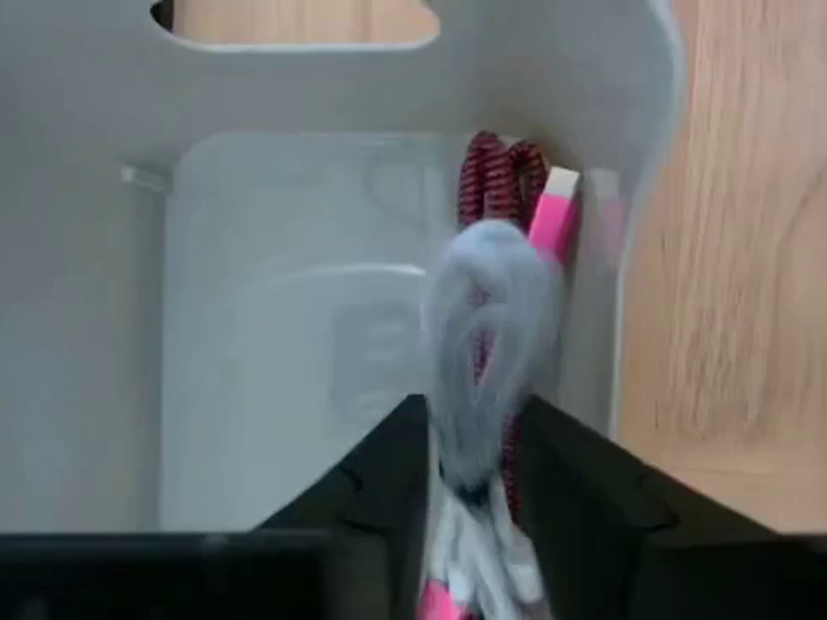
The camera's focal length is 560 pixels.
- gap fingertips the bin at column 68, row 259: 4 inches
